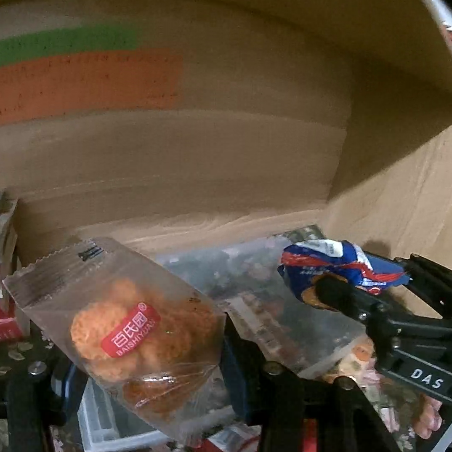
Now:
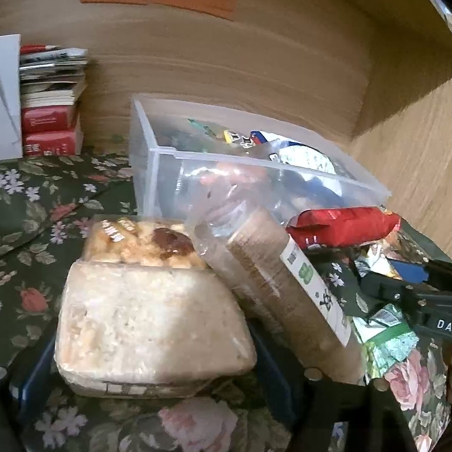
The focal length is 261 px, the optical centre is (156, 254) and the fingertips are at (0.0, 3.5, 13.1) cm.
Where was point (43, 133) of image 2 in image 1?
out of view
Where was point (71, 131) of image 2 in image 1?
[12, 317]
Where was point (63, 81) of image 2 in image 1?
out of view
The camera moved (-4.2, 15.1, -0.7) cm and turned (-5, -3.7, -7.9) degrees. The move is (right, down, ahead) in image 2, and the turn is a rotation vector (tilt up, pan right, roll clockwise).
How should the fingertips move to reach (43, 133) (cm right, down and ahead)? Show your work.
Match in image 1: out of view, so can't triangulate
Depth ≈ 23.1 cm
Right of the camera ≈ -11.7 cm
Down from the camera ≈ -12.5 cm
From the fingertips = (right, down, depth) - fingertips = (-11.7, -12.5, 23.1) - (0.0, 3.5, 13.1) = (-11.7, -16.0, 10.0) cm
Between the fingers? no
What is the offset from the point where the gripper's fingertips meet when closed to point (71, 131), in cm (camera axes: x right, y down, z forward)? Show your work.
Match in image 1: (12, 317)
Lens distortion: too large to triangulate
Depth ≈ 24.0 cm
Right of the camera ≈ -8.8 cm
Down from the camera ≈ -12.8 cm
From the fingertips = (right, down, depth) - fingertips = (-8.8, -12.8, 24.0) - (0.0, 3.5, 13.1) = (-8.8, -16.3, 10.9) cm
Between the fingers? no
